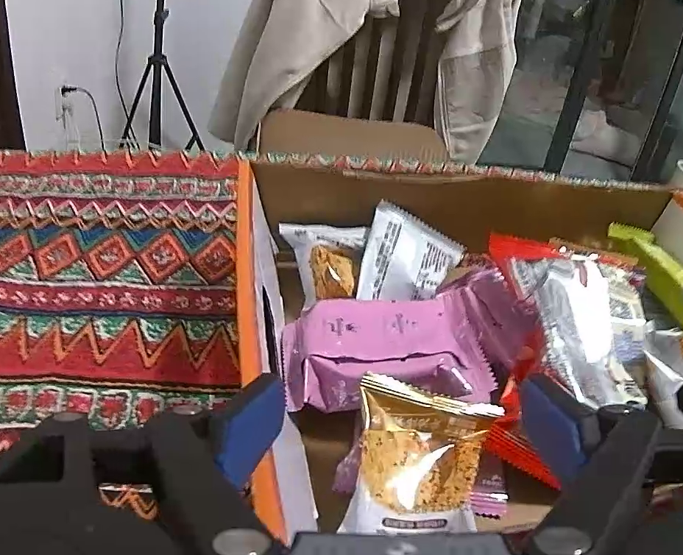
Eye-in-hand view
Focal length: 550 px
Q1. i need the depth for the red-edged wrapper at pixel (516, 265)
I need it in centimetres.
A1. Estimated at 27.8 cm.

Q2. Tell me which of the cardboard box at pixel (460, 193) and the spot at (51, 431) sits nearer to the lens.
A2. Closer: the spot at (51, 431)

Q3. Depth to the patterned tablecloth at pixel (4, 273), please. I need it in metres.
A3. Estimated at 0.292 m.

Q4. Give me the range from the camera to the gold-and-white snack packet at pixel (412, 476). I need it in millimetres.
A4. About 196 mm.

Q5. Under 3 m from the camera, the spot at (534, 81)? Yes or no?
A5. yes

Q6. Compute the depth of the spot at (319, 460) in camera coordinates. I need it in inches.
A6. Looks like 8.8 in.

